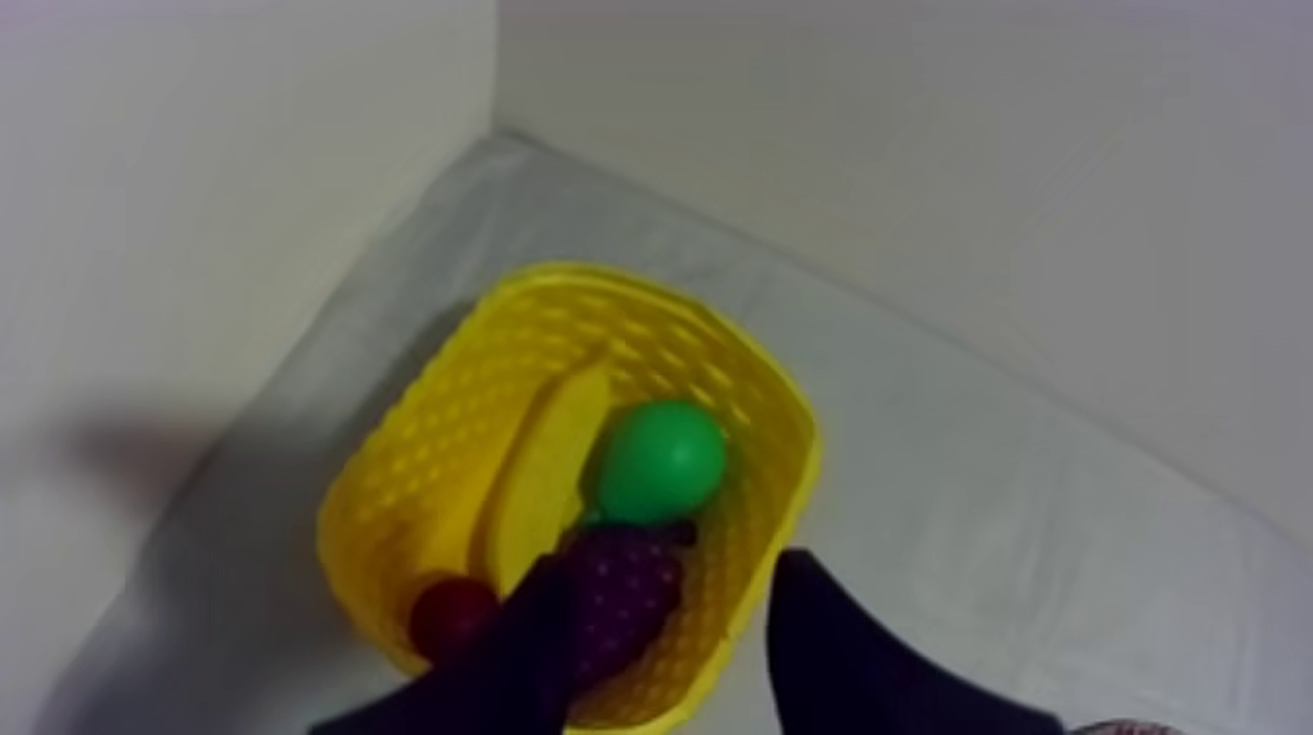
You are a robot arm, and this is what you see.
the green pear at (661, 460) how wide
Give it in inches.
Somewhere near 2.6 inches.
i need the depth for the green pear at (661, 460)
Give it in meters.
The camera is 0.401 meters from the green pear at (661, 460).
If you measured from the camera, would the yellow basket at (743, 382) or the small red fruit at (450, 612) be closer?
The small red fruit, by the look of it.
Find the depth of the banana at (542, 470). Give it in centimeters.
I'd say 41.8 centimeters.
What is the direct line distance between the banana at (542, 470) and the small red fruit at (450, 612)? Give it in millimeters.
Around 109 millimeters.
